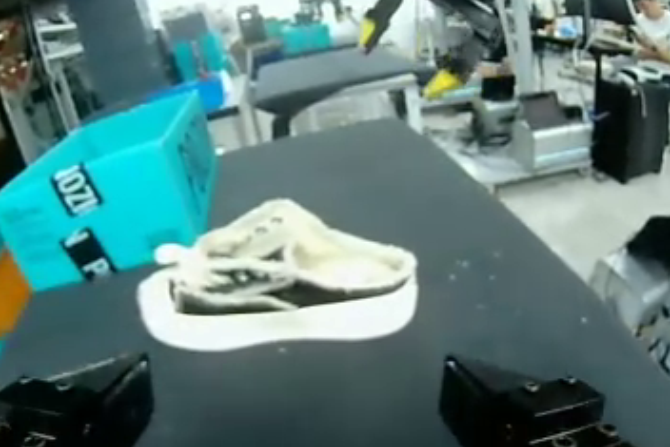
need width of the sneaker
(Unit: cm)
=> approx. 12.4 cm
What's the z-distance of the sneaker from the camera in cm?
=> approx. 30.7 cm
